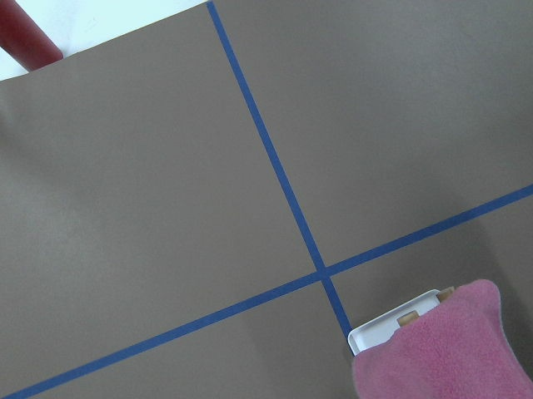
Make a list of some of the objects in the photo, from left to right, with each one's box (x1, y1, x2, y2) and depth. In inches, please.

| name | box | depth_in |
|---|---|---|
| red cylinder | [0, 0, 63, 71] | 22.8 |
| white plastic tray | [348, 289, 440, 355] | 15.1 |
| pink cloth | [353, 280, 533, 399] | 9.9 |

